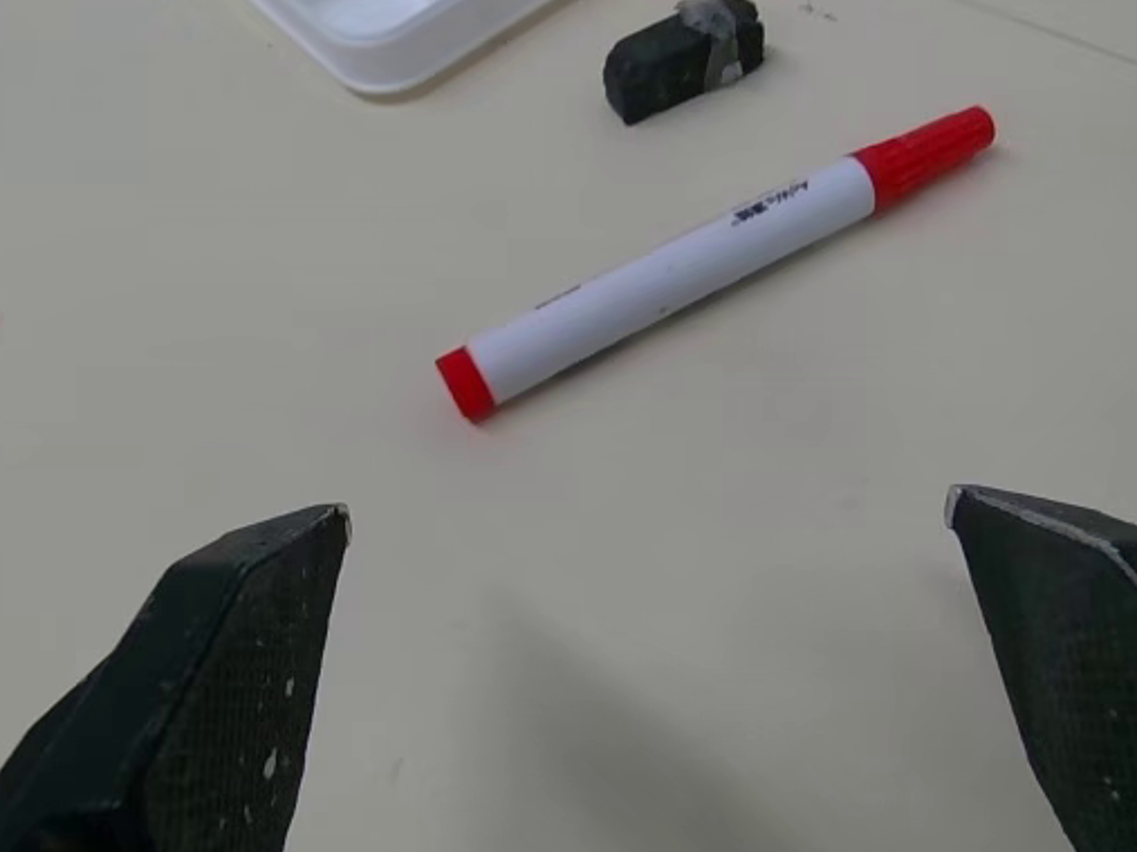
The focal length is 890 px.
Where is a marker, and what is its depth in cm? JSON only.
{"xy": [512, 357], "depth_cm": 17.0}
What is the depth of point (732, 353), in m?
0.176
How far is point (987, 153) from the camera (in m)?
0.192
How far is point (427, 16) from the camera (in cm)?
22.6
